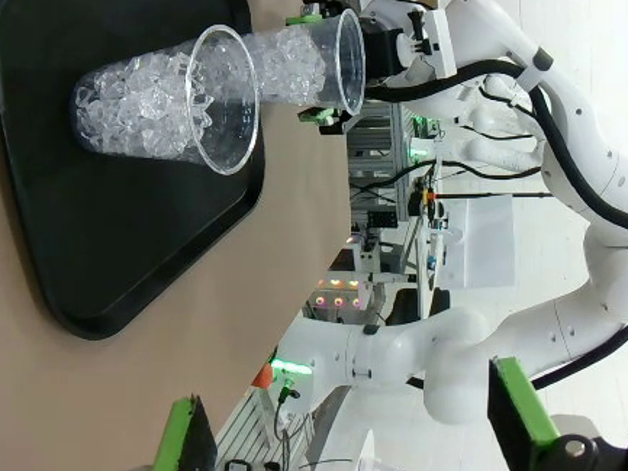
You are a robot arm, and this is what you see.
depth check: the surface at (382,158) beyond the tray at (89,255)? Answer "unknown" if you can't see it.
Yes
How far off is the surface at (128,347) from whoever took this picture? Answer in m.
0.398 meters
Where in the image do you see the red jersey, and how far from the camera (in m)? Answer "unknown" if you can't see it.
unknown
